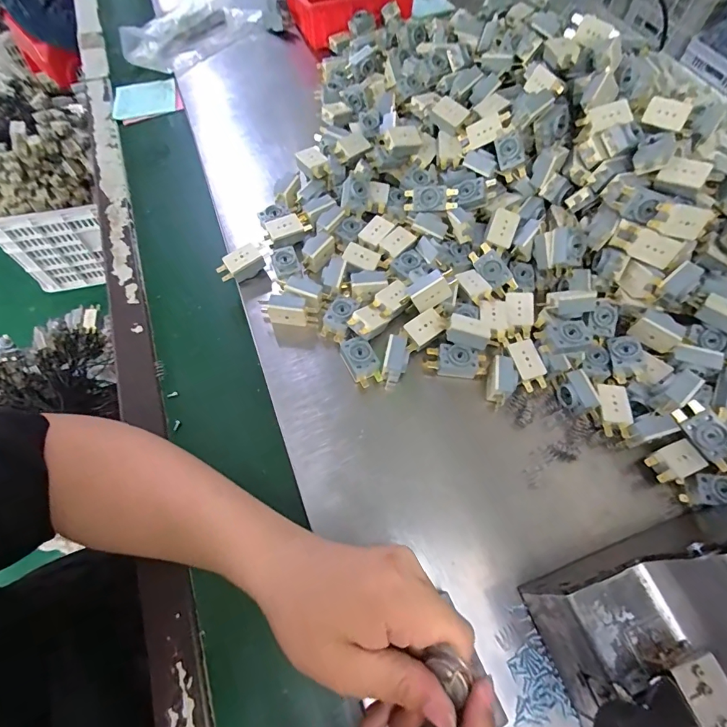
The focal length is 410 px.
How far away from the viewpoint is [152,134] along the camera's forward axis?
0.612m

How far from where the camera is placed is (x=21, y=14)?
3.964 feet

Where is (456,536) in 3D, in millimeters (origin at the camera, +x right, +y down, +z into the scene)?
(76, 142, 334)

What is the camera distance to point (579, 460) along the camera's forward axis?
36.9 cm

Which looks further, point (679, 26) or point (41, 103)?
point (679, 26)

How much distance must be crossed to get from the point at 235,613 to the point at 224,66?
0.755 meters

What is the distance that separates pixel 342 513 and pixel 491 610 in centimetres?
13.3

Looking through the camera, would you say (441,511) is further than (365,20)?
No

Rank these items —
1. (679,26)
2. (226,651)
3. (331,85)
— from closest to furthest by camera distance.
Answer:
(226,651), (331,85), (679,26)

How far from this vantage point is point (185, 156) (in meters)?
0.566

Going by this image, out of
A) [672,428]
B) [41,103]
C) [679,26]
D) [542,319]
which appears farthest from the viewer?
[679,26]

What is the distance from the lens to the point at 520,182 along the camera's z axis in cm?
46.0

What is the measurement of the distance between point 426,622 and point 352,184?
42.3 cm

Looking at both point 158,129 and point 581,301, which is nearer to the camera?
point 581,301

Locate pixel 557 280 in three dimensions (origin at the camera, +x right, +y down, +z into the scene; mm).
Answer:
(211, -90, 443)

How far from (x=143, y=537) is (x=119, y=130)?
0.613 metres

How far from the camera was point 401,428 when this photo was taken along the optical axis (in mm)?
369

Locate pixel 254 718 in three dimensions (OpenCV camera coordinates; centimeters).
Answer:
(-7.7, 25.1, 28.9)

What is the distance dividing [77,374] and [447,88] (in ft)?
3.004

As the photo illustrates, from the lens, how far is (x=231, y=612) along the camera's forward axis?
0.320 m

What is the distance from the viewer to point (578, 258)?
416mm

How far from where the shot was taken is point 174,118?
62.2cm

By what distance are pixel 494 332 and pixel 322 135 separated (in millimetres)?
348
